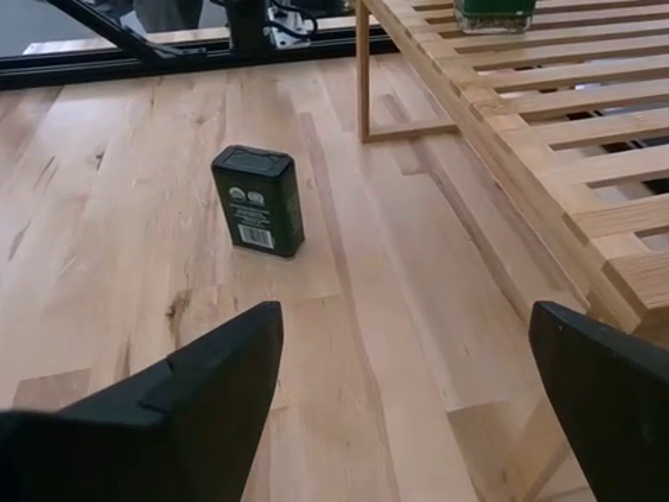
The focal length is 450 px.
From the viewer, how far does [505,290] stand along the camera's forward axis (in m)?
0.339

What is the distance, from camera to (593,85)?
0.718 ft

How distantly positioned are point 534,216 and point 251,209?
0.241 meters

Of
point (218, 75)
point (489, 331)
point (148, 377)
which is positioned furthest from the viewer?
point (218, 75)

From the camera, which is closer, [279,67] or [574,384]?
[574,384]

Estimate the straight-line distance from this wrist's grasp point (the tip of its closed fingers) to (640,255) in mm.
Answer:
77

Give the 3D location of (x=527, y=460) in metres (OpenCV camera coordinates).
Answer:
(0.095, 0.103, 0.214)

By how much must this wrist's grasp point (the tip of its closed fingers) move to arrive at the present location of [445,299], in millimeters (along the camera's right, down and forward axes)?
(65, 18, 228)

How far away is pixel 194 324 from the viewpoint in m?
0.338

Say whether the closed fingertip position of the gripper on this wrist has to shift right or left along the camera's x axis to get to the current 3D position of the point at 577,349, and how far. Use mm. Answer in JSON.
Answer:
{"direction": "right", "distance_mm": 29}

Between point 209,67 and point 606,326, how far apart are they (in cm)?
70.7

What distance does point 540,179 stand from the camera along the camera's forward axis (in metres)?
0.159

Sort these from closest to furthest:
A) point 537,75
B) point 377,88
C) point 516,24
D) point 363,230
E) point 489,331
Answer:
point 537,75 → point 516,24 → point 489,331 → point 363,230 → point 377,88

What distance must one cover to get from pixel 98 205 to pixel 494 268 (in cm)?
37.4

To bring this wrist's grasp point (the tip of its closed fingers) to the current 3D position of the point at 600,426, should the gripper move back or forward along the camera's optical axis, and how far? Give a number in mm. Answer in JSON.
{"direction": "back", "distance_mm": 30}

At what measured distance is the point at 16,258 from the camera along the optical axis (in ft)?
1.331

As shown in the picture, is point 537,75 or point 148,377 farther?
point 537,75

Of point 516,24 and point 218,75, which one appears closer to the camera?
point 516,24

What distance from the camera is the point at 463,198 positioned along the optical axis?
1.379 feet

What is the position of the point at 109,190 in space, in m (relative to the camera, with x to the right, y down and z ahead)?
(-0.226, -0.061, 0.473)

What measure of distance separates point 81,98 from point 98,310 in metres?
0.410

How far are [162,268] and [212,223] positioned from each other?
62 millimetres

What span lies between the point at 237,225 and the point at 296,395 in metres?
0.152

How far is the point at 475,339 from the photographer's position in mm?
310

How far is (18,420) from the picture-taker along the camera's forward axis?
0.037m

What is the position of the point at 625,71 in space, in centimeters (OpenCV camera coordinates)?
(14.9, -9.2, 21.9)

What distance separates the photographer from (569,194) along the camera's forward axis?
0.151m
